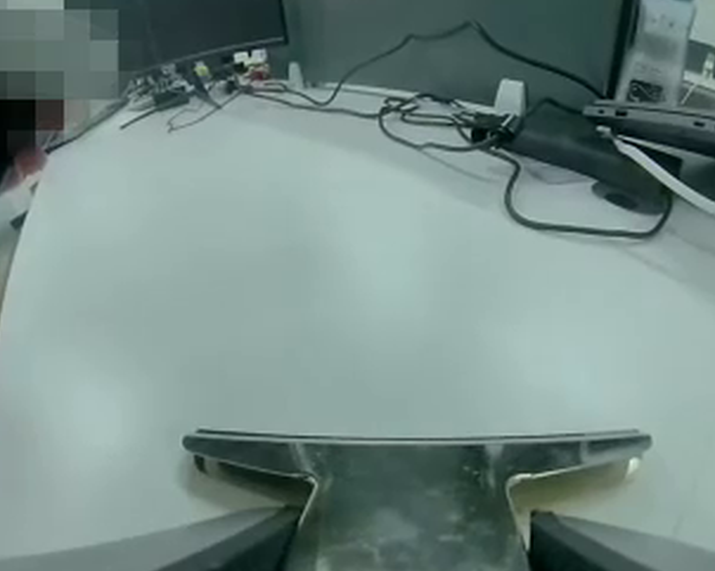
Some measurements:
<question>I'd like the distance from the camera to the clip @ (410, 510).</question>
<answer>Approximately 8.8 cm.</answer>
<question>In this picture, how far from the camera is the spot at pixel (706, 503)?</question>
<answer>Approximately 8.1 cm.</answer>
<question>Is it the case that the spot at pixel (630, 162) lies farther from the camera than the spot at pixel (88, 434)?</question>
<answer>Yes.</answer>
